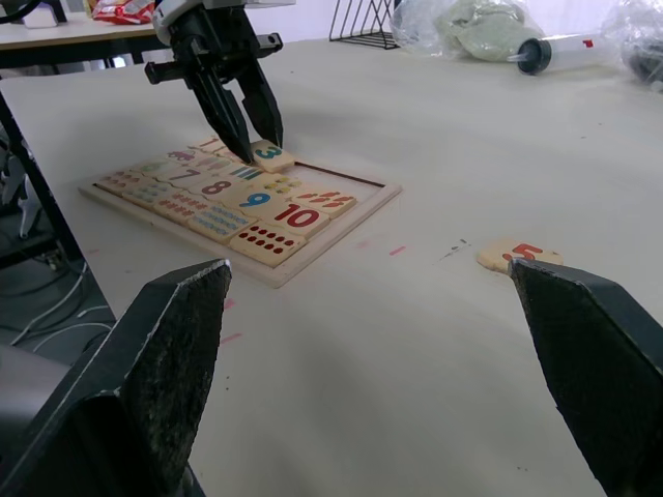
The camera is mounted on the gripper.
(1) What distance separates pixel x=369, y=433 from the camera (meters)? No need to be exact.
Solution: about 0.13 m
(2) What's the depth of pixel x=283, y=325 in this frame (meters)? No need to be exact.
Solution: about 0.18 m
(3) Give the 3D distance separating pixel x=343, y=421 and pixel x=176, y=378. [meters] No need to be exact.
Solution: about 0.08 m
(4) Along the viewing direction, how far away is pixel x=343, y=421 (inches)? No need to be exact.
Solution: about 5 in
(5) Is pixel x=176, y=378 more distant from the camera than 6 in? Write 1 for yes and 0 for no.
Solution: 0
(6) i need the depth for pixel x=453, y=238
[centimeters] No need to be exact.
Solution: about 23 cm
